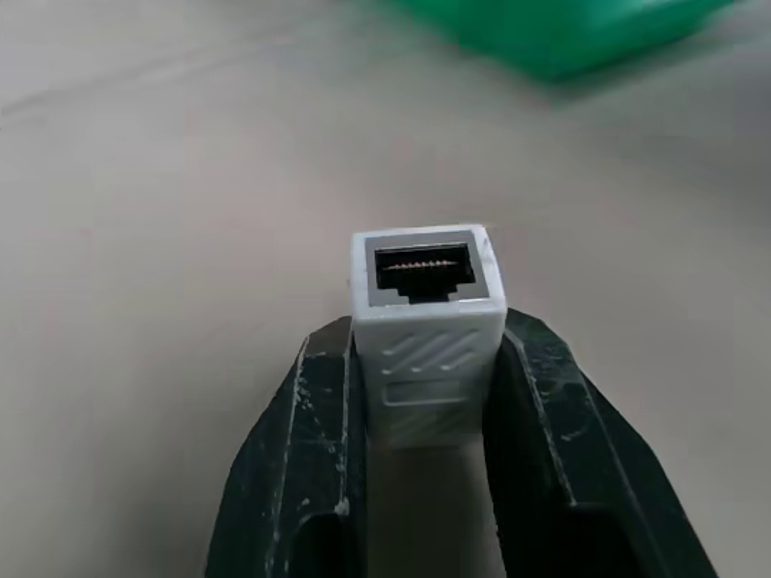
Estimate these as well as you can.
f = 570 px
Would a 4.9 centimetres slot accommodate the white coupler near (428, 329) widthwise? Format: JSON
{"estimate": true}
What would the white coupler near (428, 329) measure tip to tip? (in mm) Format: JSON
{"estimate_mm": 34}
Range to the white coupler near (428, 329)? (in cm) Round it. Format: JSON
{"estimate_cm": 8}
